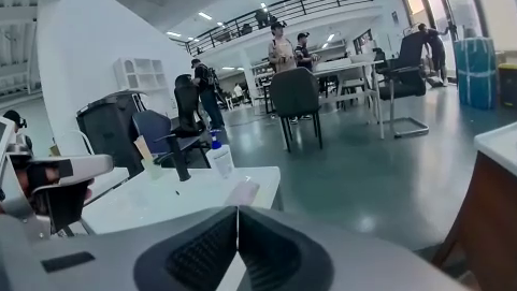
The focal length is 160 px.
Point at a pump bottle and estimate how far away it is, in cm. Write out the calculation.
Pixel: (218, 157)
Edge pixels: (211, 138), (229, 175)
Apparent span = sqrt((229 - 211)^2 + (175 - 138)^2) = 41 px
Physical span: about 12.3 cm
Depth = focal length * physical span / apparent span = 160 * 12.3 / 41 = 48.0 cm
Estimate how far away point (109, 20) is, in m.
2.068
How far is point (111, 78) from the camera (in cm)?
211.2
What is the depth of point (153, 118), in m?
1.433
